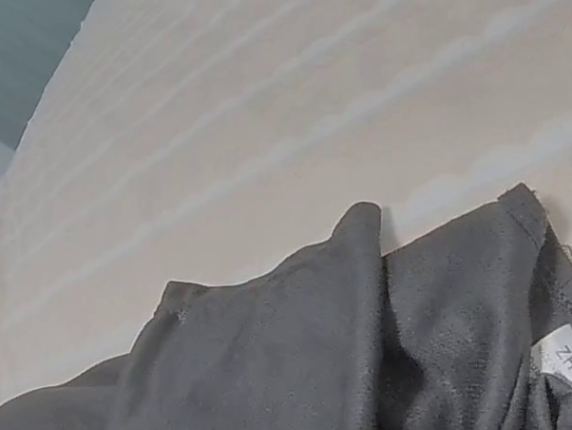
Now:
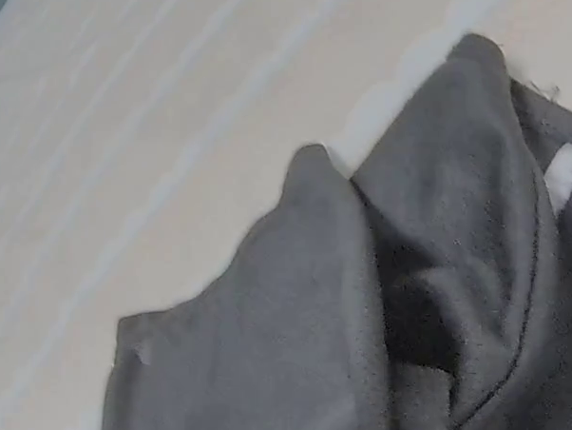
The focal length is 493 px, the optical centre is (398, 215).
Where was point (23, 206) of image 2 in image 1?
[137, 117]
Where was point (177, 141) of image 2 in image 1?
[274, 134]
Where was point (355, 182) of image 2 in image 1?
[386, 266]
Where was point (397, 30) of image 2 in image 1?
[485, 129]
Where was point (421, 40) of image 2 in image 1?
[500, 150]
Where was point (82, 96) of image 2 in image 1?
[216, 40]
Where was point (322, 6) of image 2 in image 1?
[435, 66]
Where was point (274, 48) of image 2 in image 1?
[381, 87]
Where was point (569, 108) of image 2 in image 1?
out of view
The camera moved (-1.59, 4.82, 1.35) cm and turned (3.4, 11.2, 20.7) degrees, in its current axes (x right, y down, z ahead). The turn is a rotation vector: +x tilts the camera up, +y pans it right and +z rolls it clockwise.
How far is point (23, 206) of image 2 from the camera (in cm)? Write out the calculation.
Match in image 1: (137, 117)
Lens distortion: too large to triangulate
Estimated depth ≈ 37.7 cm
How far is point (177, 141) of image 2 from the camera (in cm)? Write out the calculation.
Match in image 1: (274, 134)
Lens distortion: too large to triangulate
Estimated depth ≈ 25.8 cm
